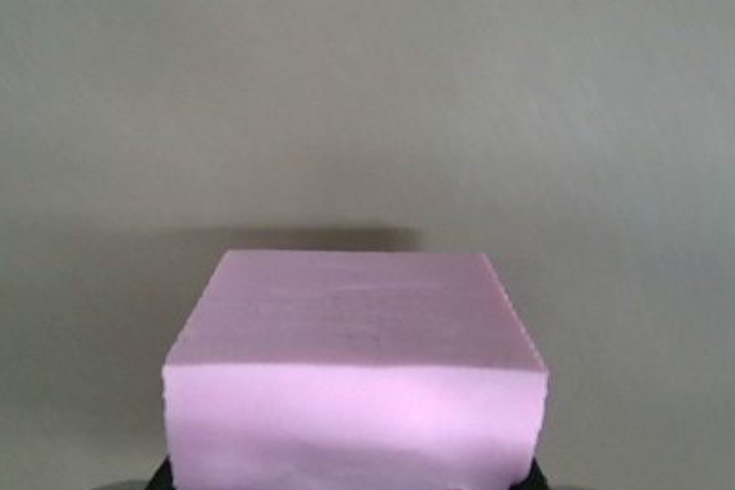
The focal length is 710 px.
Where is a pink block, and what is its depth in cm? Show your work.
Pixel: (355, 395)
Edge pixels: (169, 443), (535, 443)
Apparent span = 535 - 169 = 366 px
True span ~ 5.8 cm
Depth = focal length * true span / apparent span = 710 * 5.8 / 366 = 11.3 cm
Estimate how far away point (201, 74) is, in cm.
18.0
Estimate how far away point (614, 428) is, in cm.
21.8
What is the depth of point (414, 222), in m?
0.196
